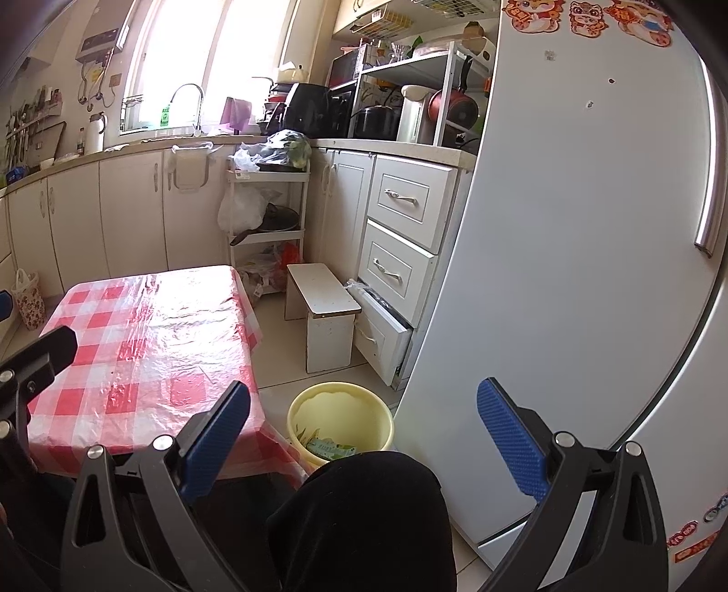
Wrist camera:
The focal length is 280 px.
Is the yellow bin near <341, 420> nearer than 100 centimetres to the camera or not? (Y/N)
Y
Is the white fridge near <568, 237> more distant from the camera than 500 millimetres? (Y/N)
N
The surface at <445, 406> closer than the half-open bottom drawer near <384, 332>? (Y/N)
Y
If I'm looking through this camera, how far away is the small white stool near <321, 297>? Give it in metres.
0.849 metres
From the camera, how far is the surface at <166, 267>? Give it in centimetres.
102.7 centimetres
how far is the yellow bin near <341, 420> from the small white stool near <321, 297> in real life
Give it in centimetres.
39.1 centimetres
